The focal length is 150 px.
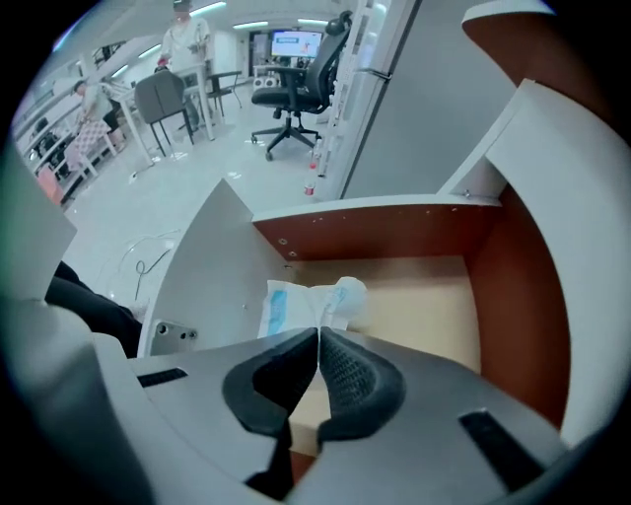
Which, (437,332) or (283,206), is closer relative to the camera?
(437,332)

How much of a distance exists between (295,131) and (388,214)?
149.0cm

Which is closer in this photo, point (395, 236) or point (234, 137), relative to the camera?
point (395, 236)

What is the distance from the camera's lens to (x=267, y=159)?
114.2 cm

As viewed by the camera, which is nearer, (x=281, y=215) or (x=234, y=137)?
(x=281, y=215)

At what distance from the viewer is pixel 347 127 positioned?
404 mm

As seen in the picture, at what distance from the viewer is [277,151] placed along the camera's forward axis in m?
1.239

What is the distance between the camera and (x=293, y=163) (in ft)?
3.870

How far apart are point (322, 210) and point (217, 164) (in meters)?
1.444

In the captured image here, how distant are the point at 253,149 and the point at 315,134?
0.691 m

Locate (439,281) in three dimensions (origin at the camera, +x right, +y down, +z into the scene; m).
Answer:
(0.186, 0.046, 0.188)

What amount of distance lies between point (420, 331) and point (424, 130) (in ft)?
1.770

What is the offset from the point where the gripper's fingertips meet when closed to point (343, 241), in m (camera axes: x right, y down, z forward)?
(0.043, -0.067, 0.092)

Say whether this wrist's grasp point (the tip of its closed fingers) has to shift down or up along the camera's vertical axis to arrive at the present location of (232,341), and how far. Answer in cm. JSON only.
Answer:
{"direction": "down", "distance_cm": 5.6}

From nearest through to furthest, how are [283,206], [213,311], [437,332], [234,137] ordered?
[213,311] < [437,332] < [283,206] < [234,137]

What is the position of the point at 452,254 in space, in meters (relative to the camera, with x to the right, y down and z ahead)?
(0.215, 0.005, 0.190)

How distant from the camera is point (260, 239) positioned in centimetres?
20.6

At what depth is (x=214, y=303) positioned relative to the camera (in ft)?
0.449

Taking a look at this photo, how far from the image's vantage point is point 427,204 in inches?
4.97

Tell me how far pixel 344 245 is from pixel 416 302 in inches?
5.30

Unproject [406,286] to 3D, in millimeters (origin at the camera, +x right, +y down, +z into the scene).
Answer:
(134, 52, 200)

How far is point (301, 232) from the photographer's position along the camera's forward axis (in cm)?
19.2

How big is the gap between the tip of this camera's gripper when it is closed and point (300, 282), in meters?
0.143

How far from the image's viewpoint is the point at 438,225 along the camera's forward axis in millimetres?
146

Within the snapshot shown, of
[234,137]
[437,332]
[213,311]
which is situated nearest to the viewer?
[213,311]

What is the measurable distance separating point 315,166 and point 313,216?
0.798 m

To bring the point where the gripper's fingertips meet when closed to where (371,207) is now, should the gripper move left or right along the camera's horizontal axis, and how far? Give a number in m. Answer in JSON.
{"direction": "right", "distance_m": 0.062}
